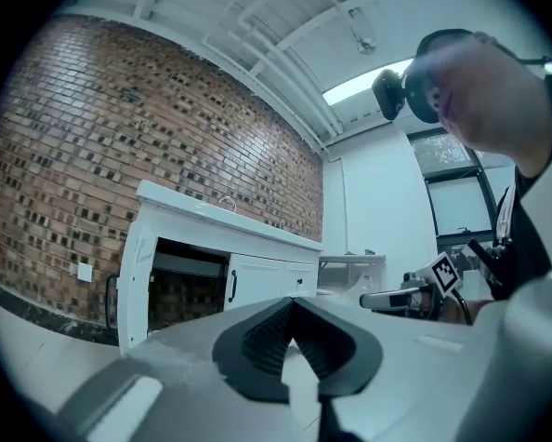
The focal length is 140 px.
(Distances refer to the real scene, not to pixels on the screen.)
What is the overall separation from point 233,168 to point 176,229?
82.0cm

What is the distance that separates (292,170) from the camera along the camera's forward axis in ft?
5.233

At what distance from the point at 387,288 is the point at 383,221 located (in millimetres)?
732

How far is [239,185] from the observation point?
1108mm

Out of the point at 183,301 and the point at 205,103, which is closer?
the point at 183,301

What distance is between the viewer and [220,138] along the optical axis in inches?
40.60

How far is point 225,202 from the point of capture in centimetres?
101.1

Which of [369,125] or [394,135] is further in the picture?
[369,125]

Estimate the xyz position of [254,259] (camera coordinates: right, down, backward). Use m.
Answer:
(-0.095, 0.165, -0.592)

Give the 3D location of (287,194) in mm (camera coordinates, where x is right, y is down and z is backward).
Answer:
(123, -281, -1486)

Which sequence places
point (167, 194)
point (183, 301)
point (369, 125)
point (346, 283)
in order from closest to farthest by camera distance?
point (167, 194)
point (183, 301)
point (346, 283)
point (369, 125)

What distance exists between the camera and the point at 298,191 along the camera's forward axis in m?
1.628

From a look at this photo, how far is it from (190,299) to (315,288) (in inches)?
31.81

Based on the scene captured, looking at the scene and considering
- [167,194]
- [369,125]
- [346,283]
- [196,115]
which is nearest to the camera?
[167,194]

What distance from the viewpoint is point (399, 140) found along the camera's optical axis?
52.31 inches

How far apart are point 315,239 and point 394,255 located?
3.085 feet

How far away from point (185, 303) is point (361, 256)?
126.8 centimetres

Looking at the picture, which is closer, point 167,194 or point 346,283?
point 167,194

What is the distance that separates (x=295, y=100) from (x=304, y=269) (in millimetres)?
2228

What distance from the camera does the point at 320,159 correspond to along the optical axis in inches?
84.77

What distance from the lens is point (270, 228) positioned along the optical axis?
24.77 inches

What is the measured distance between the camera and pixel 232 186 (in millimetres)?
1068

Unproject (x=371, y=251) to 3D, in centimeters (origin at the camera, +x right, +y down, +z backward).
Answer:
(75.8, 24.5, -96.4)
